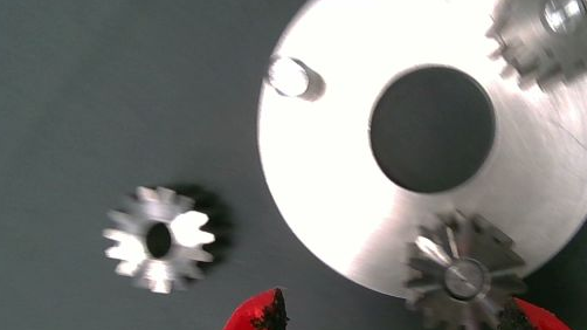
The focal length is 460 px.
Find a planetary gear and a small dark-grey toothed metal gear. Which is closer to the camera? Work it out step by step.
Planetary gear: pixel (160, 270), depth ≈ 17.8 cm
Small dark-grey toothed metal gear: pixel (464, 260), depth ≈ 14.7 cm
Comparison: 14.7 < 17.8
Closer to the camera: small dark-grey toothed metal gear
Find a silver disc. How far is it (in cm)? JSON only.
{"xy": [412, 8], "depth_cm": 16.6}
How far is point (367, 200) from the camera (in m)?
0.18
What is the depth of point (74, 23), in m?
0.19
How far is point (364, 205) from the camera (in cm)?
17.7
